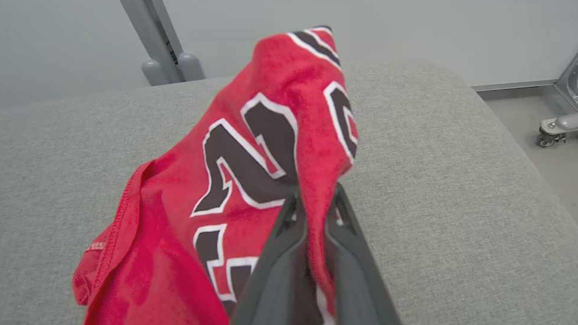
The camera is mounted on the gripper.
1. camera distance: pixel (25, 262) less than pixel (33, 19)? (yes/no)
yes
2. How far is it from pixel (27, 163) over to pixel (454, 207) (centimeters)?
38.0 centimeters
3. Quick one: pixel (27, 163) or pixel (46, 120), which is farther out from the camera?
pixel (46, 120)
